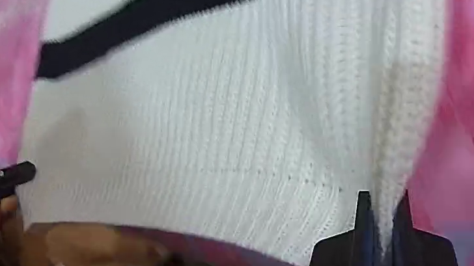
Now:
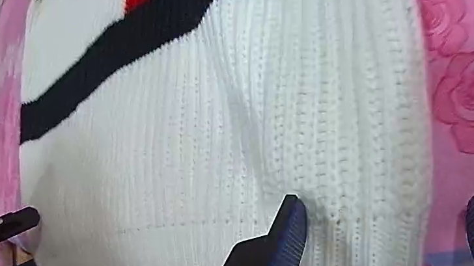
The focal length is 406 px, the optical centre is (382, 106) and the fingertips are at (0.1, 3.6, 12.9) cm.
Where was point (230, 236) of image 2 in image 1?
[260, 187]
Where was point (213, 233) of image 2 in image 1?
[242, 181]
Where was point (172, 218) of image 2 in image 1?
[200, 164]
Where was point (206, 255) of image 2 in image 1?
[230, 199]
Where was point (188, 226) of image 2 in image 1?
[217, 172]
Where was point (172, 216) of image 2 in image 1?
[201, 162]
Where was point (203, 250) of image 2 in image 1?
[229, 194]
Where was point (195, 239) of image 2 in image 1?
[222, 184]
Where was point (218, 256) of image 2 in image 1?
[241, 205]
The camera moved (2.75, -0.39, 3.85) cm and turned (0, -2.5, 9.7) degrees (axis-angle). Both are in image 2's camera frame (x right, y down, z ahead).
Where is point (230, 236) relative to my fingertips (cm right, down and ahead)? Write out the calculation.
In image 1: (260, 187)
Lens distortion: too large to triangulate
Depth ≈ 15.3 cm
Right of the camera ≈ -6.3 cm
Down from the camera ≈ 5.4 cm
Offset = (right, down, depth) - fingertips = (-6.3, 5.4, 15.3) - (0.1, 3.6, 12.9) = (-6.4, 1.8, 2.4) cm
Would closing now pinch that exact spot? no
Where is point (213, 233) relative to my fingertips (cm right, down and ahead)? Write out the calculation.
In image 1: (242, 181)
Lens distortion: too large to triangulate
Depth ≈ 15.6 cm
Right of the camera ≈ -7.2 cm
Down from the camera ≈ 5.4 cm
Offset = (right, down, depth) - fingertips = (-7.2, 5.4, 15.6) - (0.1, 3.6, 12.9) = (-7.3, 1.8, 2.7) cm
Would closing now pinch that exact spot? no
